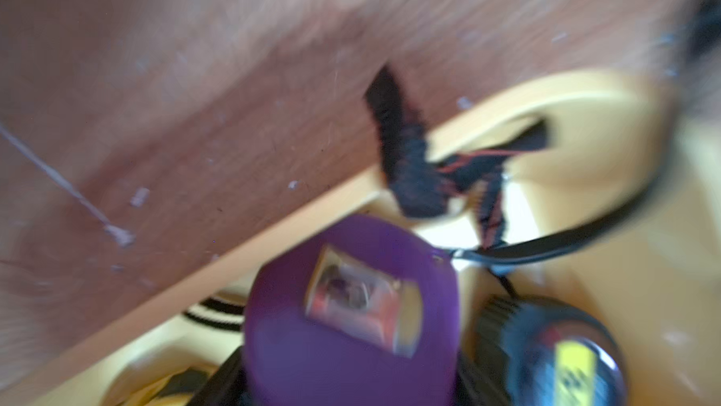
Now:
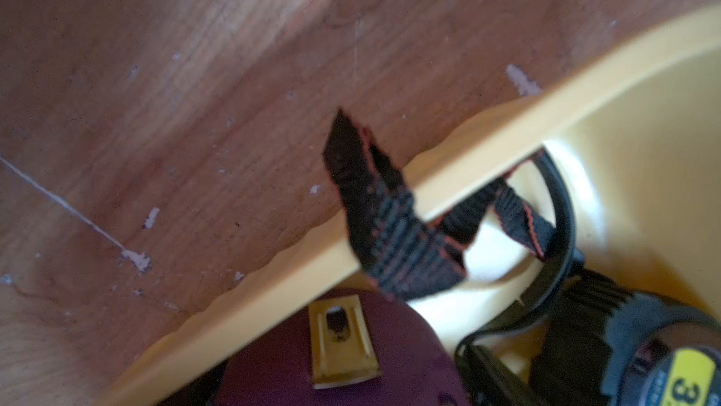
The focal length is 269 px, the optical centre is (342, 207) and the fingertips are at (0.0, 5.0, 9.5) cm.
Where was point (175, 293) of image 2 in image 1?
[152, 270]
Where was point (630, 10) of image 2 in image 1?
[555, 64]
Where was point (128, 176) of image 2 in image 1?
[122, 156]
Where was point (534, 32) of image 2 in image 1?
[480, 74]
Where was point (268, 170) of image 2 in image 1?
[252, 164]
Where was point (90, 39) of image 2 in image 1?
[105, 33]
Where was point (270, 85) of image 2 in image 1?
[261, 91]
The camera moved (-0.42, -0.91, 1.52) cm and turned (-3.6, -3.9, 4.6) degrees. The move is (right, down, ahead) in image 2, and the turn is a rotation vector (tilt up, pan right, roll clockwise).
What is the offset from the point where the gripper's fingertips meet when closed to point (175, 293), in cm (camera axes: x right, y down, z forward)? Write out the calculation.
Match in image 1: (152, 270)
Lens distortion: small
With the camera's turn undone = (152, 270) rotated by (3.6, 3.9, -4.6) degrees = (185, 264)
Shift in y = 264 - 293 = -29 px
Pixels from centre = 264 - 207 = 57 px
Depth = (focal length * move down - pixels from centre * move ahead) / shift = (269 * (-0.91) - 57 * 1.52) / (-29) = (-244.79 - 86.64) / (-29) = -331.43 / (-29) = 11.4 cm
Right of the camera: about -7.1 cm
Down from the camera: about 3.4 cm
Offset = (right, down, depth) - fingertips = (-7.1, 3.4, 11.4) - (0.0, 5.0, 9.5) = (-7.1, -1.6, 1.9) cm
Is that point where the fingertips would close? no
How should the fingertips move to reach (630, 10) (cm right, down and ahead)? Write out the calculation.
Match in image 1: (555, 64)
Lens distortion: small
With the camera's turn undone = (555, 64) rotated by (3.6, 3.9, -4.6) degrees = (582, 13)
Shift in x = 582 - 630 = -48 px
Pixels from centre = 582 - 342 = 240 px
Depth = (focal length * move right - pixels from centre * move ahead) / shift = (269 * (-0.42) - 240 * 1.52) / (-48) = (-112.98 - 364.8) / (-48) = -477.78 / (-48) = 10.0 cm
Right of the camera: about 10.7 cm
Down from the camera: about -6.9 cm
Offset = (right, down, depth) - fingertips = (10.7, -6.9, 10.0) - (0.0, 5.0, 9.5) = (10.7, -11.9, 0.5) cm
Is that point where the fingertips would close? no
